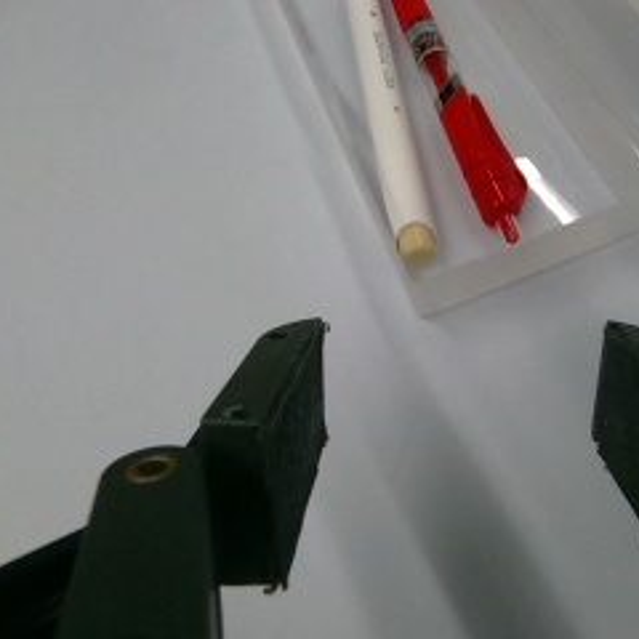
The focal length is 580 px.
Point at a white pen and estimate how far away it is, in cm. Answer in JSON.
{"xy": [395, 150], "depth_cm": 17.7}
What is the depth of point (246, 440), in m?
0.069
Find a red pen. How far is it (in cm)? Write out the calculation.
Pixel: (493, 177)
Endpoints: (444, 126), (483, 108)
Span in the image = √((483 − 444)² + (126 − 108)²) = 43 px
Actual span ≈ 1.3 cm
Depth = focal length × actual span / span in the image = 580 × 1.3 / 43 = 17.5 cm
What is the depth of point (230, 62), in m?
0.221
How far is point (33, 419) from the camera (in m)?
0.166
